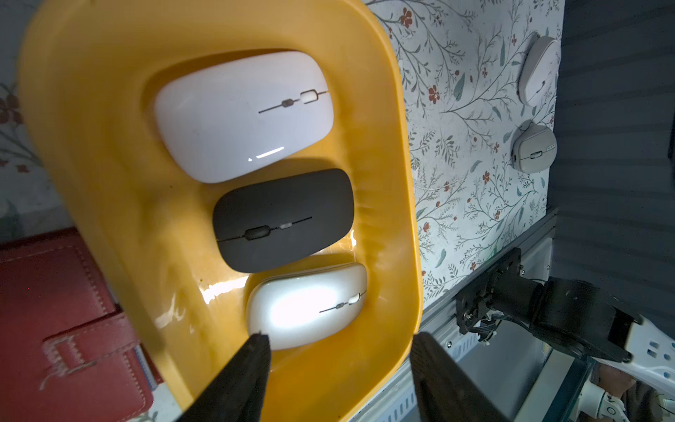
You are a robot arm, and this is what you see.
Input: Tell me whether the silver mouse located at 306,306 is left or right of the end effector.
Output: Left, that's it.
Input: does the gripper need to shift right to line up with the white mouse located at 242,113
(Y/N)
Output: N.
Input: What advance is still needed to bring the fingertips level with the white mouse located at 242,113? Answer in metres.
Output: 0.080 m forward.
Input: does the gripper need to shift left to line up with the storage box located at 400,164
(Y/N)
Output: N.
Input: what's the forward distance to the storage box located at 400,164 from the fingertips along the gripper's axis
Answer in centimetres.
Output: 9.6 cm more.
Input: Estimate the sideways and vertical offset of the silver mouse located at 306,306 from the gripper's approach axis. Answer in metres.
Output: You'd move 0.023 m left and 0.053 m down.
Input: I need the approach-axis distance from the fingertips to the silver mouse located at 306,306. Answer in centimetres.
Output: Something like 6.7 cm.
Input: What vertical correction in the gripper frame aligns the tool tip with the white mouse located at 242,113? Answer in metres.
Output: Go 0.073 m up.
